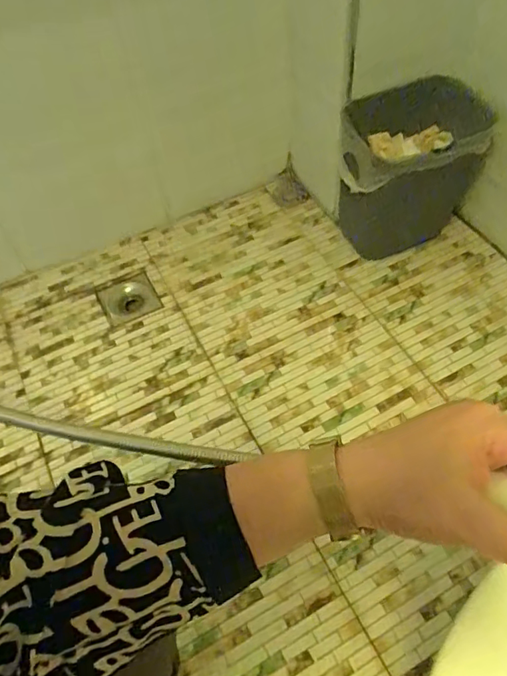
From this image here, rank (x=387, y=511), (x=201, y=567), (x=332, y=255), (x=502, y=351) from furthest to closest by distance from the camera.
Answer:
(x=332, y=255), (x=502, y=351), (x=201, y=567), (x=387, y=511)

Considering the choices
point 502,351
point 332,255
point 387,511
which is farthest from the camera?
point 332,255

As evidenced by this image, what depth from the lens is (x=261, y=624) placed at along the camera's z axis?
65.8cm

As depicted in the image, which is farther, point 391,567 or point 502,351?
point 502,351

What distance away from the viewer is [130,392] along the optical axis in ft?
2.885

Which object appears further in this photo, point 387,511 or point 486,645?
point 486,645

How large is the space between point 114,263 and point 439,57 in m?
0.715

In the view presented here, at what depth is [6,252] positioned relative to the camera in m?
1.225

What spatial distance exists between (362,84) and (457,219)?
0.344 meters

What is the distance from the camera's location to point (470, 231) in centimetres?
100.9

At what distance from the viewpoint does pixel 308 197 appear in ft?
3.584

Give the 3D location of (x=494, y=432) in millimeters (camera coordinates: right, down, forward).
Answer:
(118, 46, 243)

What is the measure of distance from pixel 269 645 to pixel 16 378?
0.599 meters

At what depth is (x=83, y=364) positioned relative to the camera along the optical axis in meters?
0.918

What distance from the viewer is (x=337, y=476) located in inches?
10.26

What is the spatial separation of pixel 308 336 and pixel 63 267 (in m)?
0.532

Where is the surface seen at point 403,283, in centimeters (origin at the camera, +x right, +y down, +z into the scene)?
(28.4, -10.2, 94.8)

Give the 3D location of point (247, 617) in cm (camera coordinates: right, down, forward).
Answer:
(-0.8, 36.5, 66.5)

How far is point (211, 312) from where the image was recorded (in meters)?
0.955

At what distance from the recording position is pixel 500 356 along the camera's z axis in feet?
2.765

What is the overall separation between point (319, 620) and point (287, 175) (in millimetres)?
851

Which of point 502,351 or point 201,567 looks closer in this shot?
point 201,567

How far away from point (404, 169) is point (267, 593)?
0.678 metres
